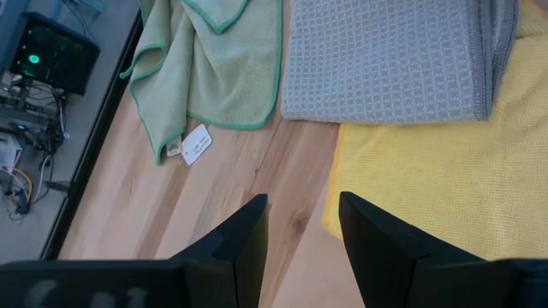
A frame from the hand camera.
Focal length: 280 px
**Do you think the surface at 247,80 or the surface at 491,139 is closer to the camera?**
the surface at 491,139

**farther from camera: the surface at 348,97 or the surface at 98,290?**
the surface at 348,97

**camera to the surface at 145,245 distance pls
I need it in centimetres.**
37.6 cm

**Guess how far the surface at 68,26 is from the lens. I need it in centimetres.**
242.3 cm

